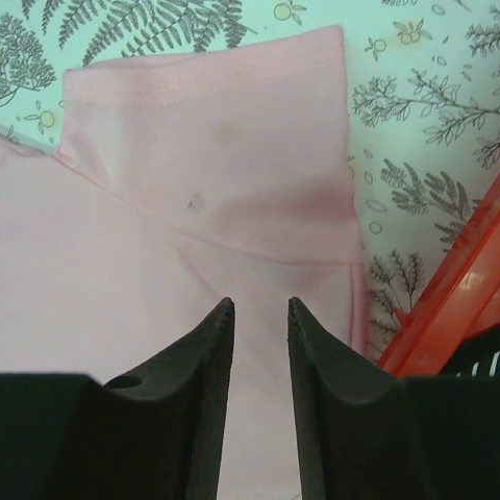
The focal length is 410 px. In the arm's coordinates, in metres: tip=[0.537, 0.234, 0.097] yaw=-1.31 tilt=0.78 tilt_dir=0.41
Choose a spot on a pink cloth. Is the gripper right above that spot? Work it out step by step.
Pink cloth: pixel (195, 186)
Going straight down, the gripper lands at: (283, 275)
Gap right in the image ≈ -0.048 m
Gap up in the image ≈ 0.049 m
Image right, in the arm's axes = (cos(yaw), sin(yaw)) = (cos(-1.31), sin(-1.31)) = (0.258, -0.966)
Image up, in the arm's axes = (-sin(yaw), cos(yaw)) = (0.966, 0.258)
Move = gap right × image right + gap up × image up = -0.048 × (0.258, -0.966) + 0.049 × (0.966, 0.258) = (0.035, 0.059) m
Goal = tip + move = (0.537, 0.234) + (0.035, 0.059) = (0.572, 0.293) m
Length of the move = √(0.035² + 0.059²) = 0.069 m
Lined up (within 0.02 m)? 0.069 ≥ 0.02, so no
